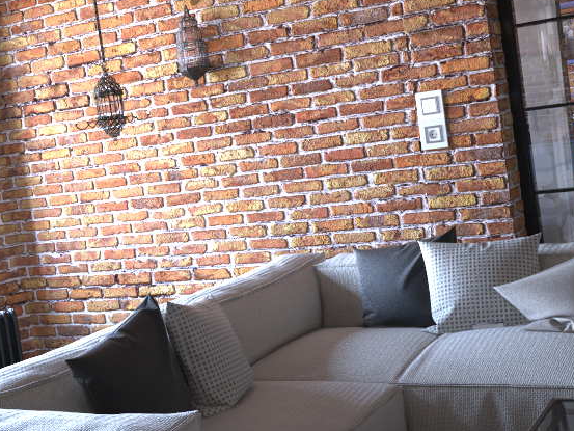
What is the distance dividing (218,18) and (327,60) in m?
0.64

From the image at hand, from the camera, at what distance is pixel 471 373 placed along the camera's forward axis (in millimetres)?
3048

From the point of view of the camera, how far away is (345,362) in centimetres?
334

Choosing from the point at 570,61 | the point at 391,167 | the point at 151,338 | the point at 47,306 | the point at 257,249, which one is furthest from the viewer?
the point at 47,306

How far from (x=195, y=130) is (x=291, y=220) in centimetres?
70

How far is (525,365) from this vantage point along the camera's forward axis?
3.01m

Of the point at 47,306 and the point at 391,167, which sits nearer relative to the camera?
the point at 391,167

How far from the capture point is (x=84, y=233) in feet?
17.0

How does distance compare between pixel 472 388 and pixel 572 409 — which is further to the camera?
pixel 472 388

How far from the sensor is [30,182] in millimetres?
5332

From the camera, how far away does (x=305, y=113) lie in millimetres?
4398

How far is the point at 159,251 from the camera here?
16.2 ft

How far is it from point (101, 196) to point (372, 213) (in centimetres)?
163

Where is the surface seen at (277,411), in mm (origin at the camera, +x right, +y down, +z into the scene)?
(-29, 601, 2857)

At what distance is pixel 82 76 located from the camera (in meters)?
5.03

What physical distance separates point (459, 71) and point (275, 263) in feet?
3.86

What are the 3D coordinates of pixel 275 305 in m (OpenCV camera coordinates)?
(-0.05, 0.36, 3.75)

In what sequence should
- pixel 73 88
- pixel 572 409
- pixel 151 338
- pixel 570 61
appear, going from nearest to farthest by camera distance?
pixel 572 409, pixel 151 338, pixel 570 61, pixel 73 88

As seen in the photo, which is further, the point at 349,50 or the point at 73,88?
the point at 73,88

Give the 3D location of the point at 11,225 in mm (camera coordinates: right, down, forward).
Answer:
(-1616, 59, 5416)

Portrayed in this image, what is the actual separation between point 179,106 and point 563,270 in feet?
7.28

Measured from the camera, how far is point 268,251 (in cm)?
462

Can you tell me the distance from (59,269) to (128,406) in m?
2.77
